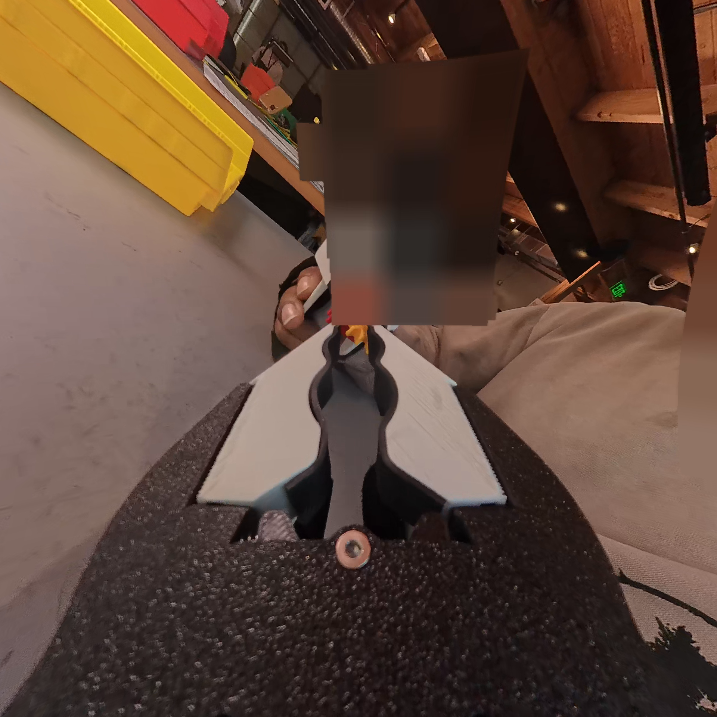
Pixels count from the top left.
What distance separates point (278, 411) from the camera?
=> 3.4 in
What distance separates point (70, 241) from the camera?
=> 8.6 in
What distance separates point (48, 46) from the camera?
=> 10.6 in
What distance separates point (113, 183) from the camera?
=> 12.1 in
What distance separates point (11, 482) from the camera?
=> 4.7 in
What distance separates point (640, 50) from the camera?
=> 105.0 in
